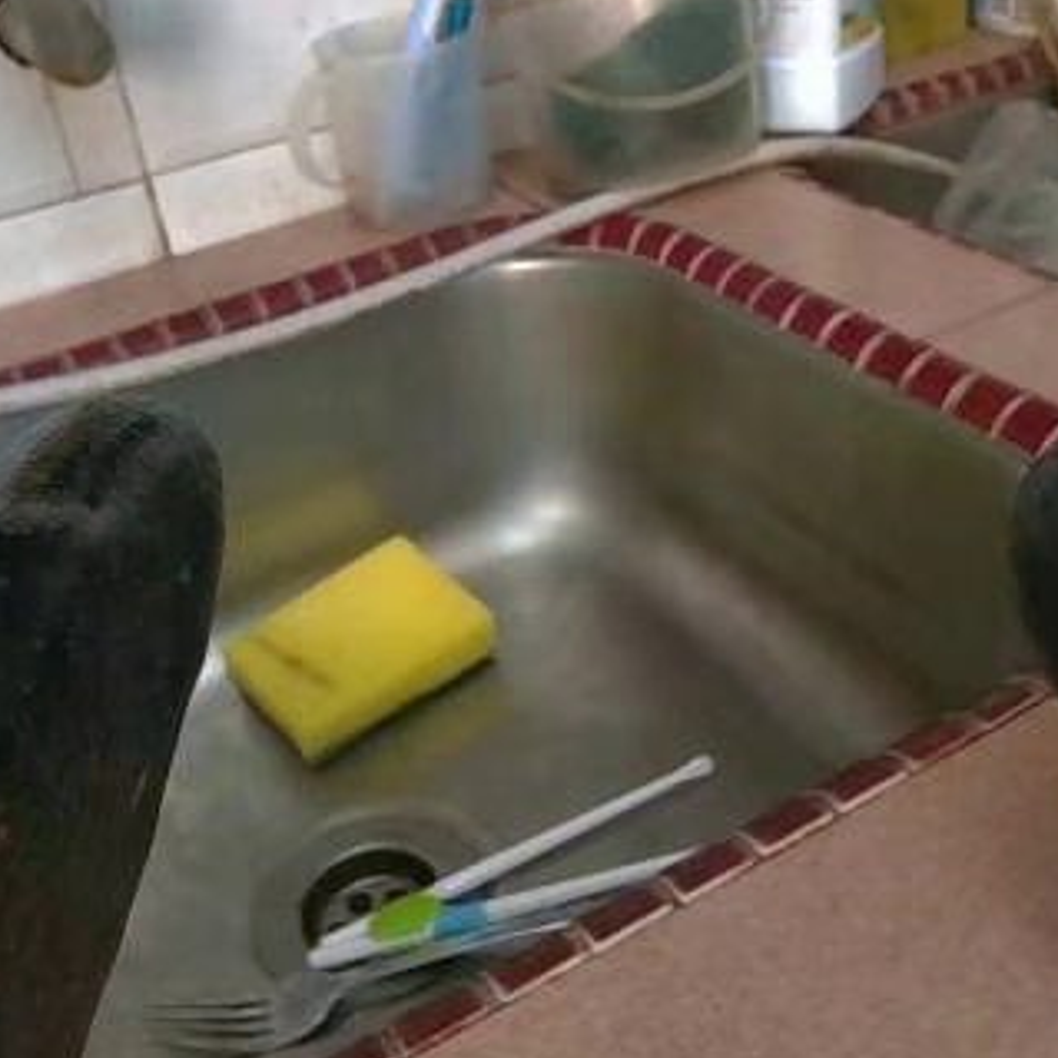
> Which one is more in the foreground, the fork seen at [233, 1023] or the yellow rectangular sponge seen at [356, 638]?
Looks like the fork.
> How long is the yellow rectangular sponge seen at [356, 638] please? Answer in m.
Somewhere around 0.096m.
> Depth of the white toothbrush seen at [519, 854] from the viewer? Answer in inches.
18.3in or so.
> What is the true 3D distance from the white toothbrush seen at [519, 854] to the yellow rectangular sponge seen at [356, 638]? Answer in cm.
My estimate is 11.9cm.
